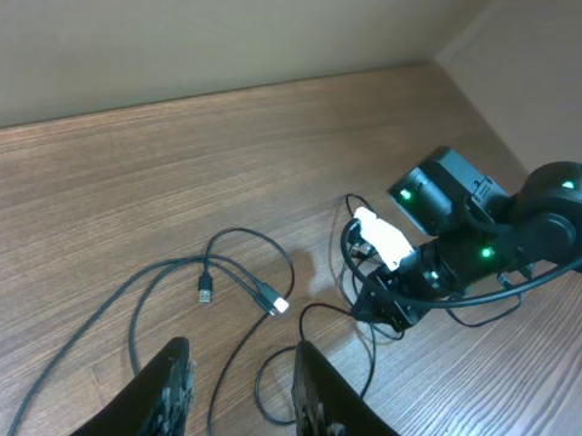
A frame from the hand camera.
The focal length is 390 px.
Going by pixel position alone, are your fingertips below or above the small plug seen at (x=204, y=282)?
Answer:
below
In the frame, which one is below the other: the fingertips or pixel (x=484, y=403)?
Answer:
pixel (x=484, y=403)
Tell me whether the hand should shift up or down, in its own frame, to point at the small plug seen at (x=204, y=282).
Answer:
down
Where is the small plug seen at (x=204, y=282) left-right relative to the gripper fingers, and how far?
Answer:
1.9 in left
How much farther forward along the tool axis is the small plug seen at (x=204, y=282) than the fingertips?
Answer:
approx. 11.7 in
